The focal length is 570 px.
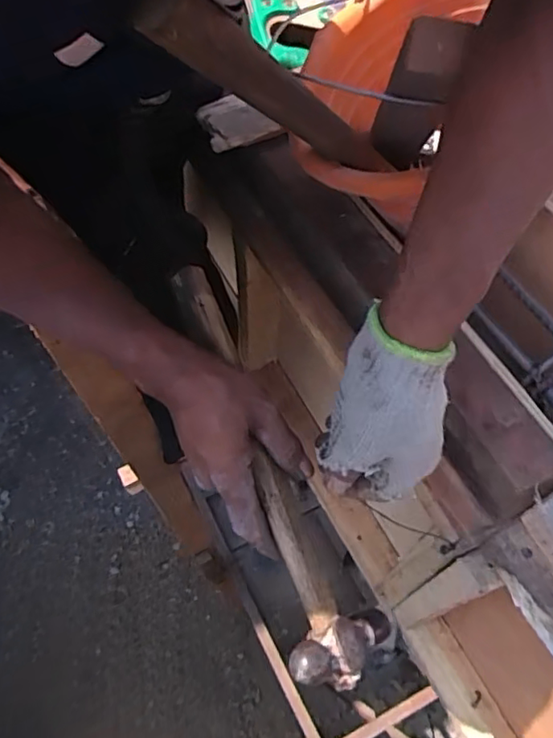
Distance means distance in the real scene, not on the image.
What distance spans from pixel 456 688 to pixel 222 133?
0.743 m

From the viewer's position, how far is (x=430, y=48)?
33.1cm

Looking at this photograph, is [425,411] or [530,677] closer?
[425,411]

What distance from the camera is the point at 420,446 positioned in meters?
0.361

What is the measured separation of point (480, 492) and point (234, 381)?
0.224m

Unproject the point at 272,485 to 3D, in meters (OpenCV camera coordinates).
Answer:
(-0.003, 0.085, 0.419)

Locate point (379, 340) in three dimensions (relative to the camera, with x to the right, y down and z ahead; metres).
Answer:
(0.062, -0.017, 0.344)

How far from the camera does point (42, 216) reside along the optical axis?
0.377 m

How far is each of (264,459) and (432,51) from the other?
283mm

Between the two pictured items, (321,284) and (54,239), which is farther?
(321,284)

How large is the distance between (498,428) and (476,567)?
0.528ft

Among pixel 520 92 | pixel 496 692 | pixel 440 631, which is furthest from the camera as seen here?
pixel 440 631

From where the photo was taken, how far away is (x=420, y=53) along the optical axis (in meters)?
0.331

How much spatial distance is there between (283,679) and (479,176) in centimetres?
172.0

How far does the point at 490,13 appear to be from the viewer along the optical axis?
0.304 m

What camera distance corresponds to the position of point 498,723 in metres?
0.739

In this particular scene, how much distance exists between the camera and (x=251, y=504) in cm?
40.0

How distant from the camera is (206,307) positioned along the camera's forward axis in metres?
0.479

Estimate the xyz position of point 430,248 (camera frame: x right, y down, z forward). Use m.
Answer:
(0.088, -0.068, 0.327)

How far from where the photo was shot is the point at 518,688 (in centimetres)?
65.4

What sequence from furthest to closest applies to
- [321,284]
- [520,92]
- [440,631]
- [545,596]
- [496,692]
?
[440,631] → [496,692] → [321,284] → [545,596] → [520,92]

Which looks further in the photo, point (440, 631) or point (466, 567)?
point (440, 631)

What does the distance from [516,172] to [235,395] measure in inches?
8.62
